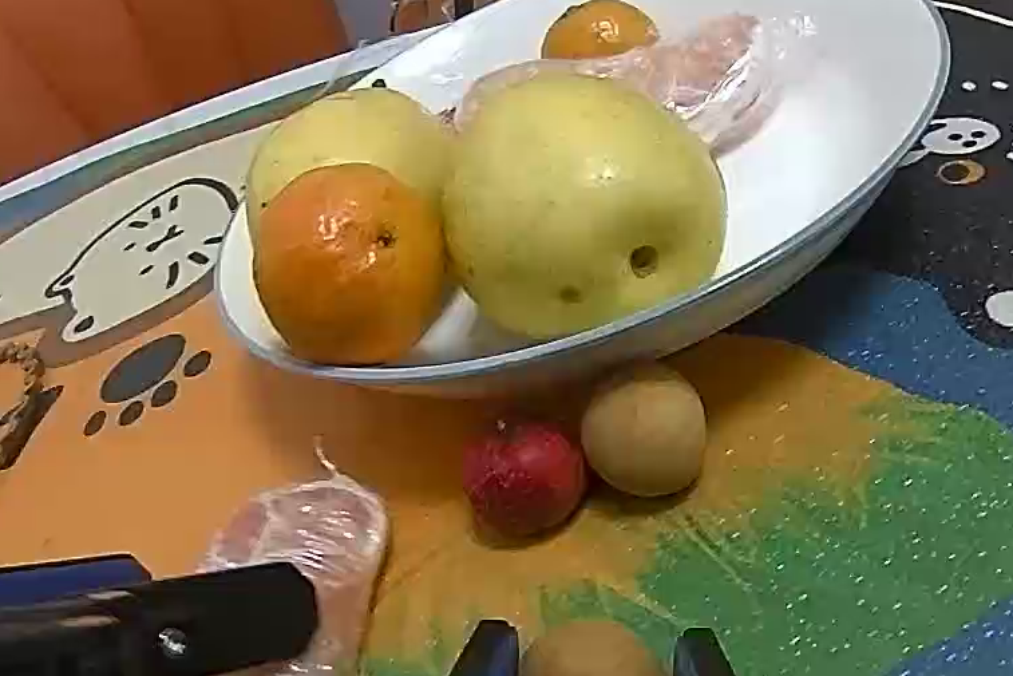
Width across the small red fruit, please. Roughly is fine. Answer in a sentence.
My estimate is 25 mm.
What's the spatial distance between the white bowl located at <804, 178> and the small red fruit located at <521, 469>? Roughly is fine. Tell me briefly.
Somewhere around 110 mm.
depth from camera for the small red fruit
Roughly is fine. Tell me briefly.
Roughly 197 mm.
